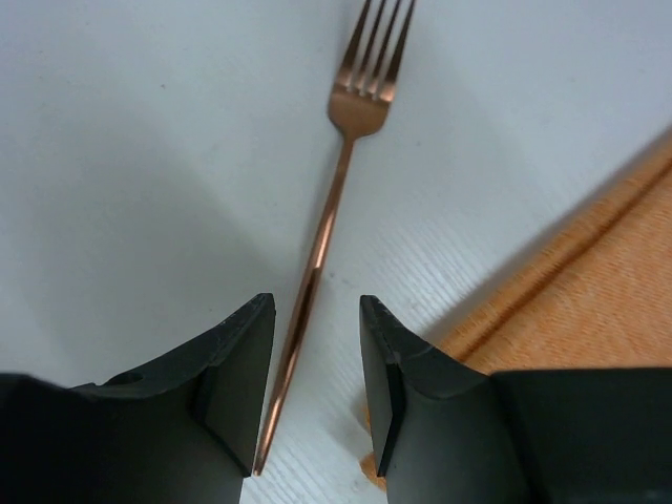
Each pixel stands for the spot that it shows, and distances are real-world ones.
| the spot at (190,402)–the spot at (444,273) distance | 139 mm |
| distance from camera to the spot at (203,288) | 174 mm |
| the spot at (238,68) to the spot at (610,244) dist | 174 mm |
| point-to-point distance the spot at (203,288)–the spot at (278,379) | 51 mm |
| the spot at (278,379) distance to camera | 176 mm |
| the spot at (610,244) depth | 170 mm |
